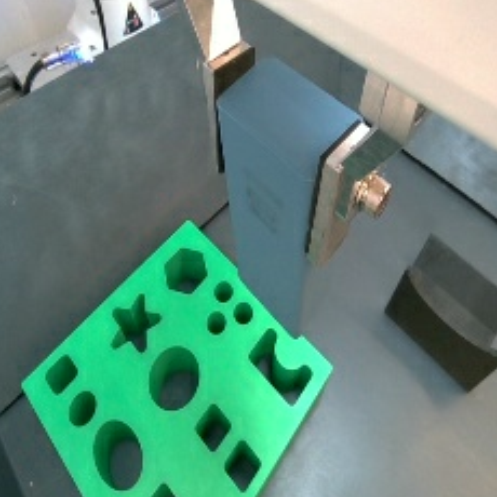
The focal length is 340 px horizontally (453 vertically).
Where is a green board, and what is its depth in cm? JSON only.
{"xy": [182, 390], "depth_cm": 39.8}
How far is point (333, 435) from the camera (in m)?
0.381
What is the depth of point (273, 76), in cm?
13.6
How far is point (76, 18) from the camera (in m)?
0.594
